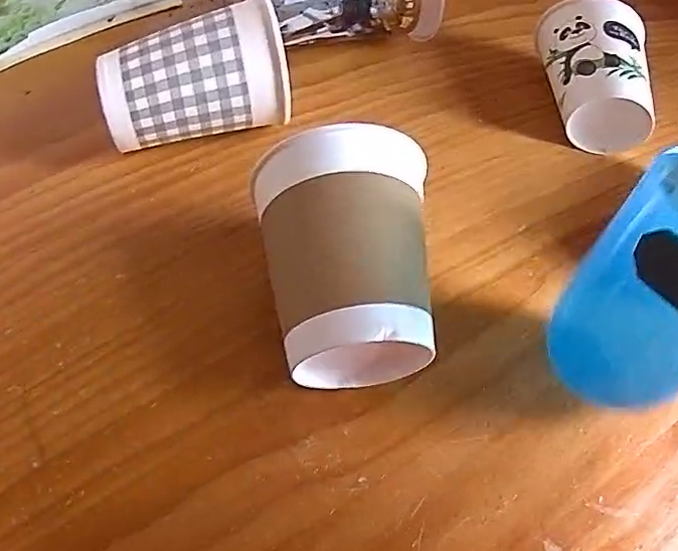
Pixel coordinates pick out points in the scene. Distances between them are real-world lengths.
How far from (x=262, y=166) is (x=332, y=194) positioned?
0.035m

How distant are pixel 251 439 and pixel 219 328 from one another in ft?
0.164

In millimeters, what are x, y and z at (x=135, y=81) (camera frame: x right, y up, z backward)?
(-94, 91, -264)

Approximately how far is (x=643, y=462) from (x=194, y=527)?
0.188 metres

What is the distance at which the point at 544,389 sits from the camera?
0.250 metres

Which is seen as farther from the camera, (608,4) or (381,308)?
(608,4)

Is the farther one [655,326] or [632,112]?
[632,112]

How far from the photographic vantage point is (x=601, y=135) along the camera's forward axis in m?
0.335

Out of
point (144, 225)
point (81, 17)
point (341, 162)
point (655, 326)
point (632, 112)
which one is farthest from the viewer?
point (81, 17)

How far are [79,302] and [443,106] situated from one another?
22.4cm

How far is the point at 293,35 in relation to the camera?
1.099 ft

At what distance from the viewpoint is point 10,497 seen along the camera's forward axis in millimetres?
201

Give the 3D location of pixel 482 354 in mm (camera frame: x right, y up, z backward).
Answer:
(61, -33, -257)

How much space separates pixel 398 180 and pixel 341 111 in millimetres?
127

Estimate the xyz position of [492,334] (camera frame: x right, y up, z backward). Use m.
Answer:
(0.067, -0.025, -0.263)

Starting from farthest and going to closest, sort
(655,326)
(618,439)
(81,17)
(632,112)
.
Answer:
(81,17) > (632,112) > (618,439) > (655,326)

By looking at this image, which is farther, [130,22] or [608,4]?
[130,22]

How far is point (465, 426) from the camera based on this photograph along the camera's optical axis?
0.775ft

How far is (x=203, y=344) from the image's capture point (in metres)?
0.246

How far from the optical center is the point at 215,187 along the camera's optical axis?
29.5 centimetres

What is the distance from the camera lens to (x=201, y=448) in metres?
0.221

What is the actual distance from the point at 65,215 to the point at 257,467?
0.511 ft

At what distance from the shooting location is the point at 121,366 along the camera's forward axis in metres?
0.237
